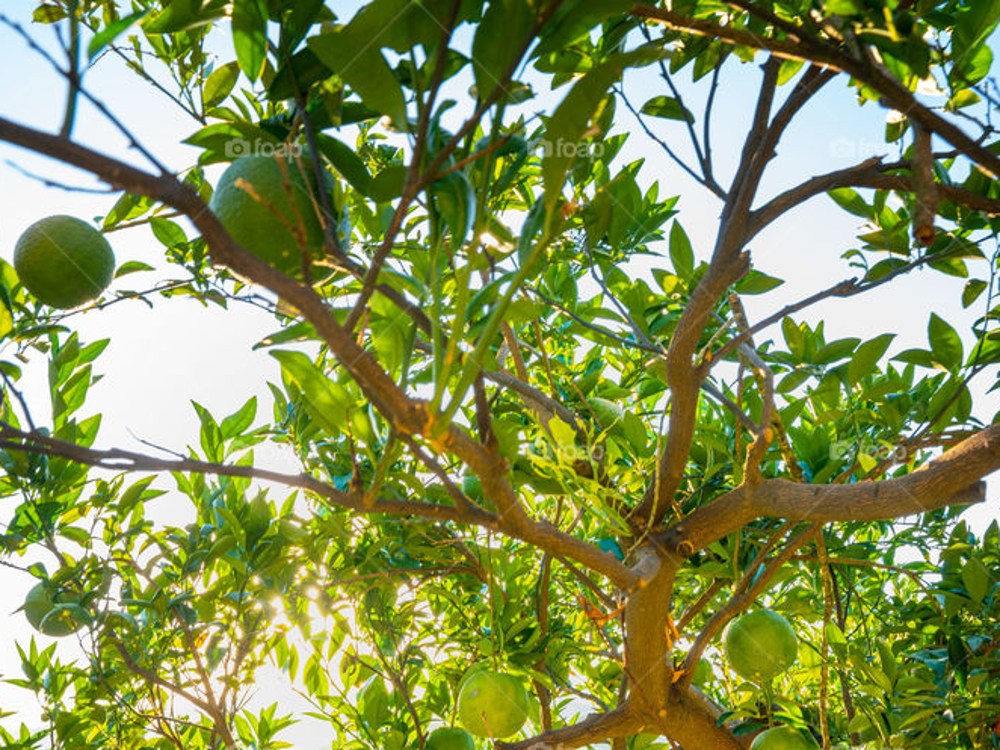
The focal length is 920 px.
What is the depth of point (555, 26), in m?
0.409
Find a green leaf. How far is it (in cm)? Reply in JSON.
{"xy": [579, 117], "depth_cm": 37.3}
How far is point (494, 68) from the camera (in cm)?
40.6
